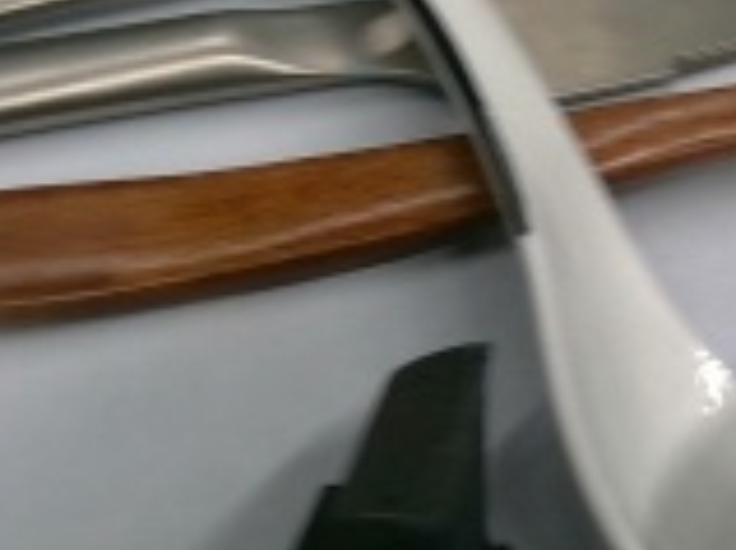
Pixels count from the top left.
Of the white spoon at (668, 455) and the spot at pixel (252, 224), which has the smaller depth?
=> white spoon at (668, 455)
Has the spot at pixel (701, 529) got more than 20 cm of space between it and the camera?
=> Nope.
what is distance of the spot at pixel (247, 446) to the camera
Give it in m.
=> 0.113
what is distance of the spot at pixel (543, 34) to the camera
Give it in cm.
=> 13.8
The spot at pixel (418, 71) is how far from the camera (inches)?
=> 5.3
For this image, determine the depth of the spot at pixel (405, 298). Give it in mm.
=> 122
